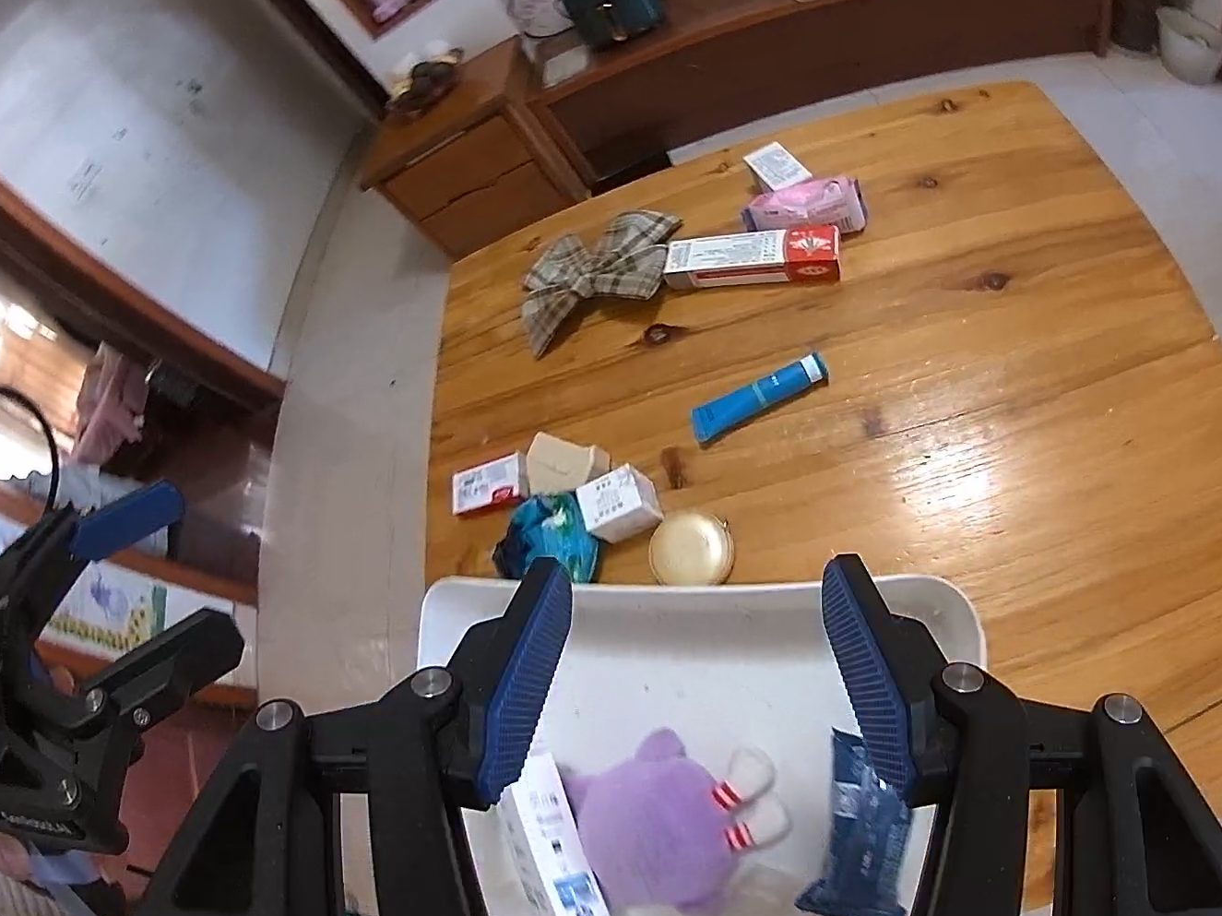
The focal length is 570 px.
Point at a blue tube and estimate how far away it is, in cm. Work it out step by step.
Location: (756, 398)
Edges: (693, 430), (825, 364)
Span in pixels = sqrt((825 - 693)**2 + (430 - 364)**2) = 148 px
Actual span ~ 10.2 cm
Distance = focal length * actual span / span in pixels = 570 * 10.2 / 148 = 39.3 cm
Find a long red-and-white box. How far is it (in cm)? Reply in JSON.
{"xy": [752, 258], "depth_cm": 41.8}
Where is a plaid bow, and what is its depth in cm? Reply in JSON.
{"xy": [599, 279], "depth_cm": 45.8}
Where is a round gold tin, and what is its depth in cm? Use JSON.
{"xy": [692, 546], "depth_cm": 35.3}
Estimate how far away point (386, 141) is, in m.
1.279
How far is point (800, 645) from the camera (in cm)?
31.1
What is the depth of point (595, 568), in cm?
37.7
